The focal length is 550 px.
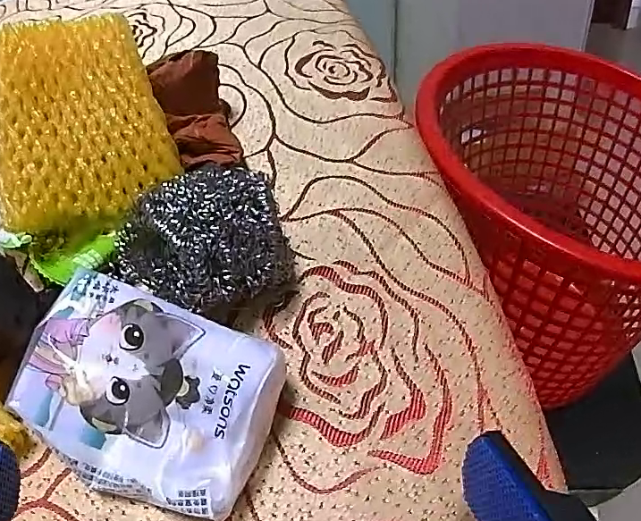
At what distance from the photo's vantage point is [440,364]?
175 millimetres

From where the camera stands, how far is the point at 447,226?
0.216m

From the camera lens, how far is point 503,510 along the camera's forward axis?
93mm

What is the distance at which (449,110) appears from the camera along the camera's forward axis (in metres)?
0.321

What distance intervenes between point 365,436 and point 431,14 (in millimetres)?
1033

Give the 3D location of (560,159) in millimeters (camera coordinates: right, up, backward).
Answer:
(183, 77, -384)

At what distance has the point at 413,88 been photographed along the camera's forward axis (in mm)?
1204

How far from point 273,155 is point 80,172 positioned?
0.098 meters

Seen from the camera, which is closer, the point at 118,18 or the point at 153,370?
the point at 153,370

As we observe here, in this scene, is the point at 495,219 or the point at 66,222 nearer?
the point at 66,222

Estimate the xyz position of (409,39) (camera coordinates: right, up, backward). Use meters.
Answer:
(0.209, 0.487, -1.146)

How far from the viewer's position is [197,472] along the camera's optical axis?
134 millimetres

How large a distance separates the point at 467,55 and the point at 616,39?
2053 mm

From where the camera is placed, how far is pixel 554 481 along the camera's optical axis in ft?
0.481

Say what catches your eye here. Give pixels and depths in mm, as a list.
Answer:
- grey steel-wool scourer (209, 234): 160 mm
- white cat-printed tissue pack (151, 398): 144 mm

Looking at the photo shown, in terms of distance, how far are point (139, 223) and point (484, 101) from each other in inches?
10.41

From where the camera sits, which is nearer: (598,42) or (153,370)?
(153,370)

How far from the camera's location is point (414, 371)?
0.174m
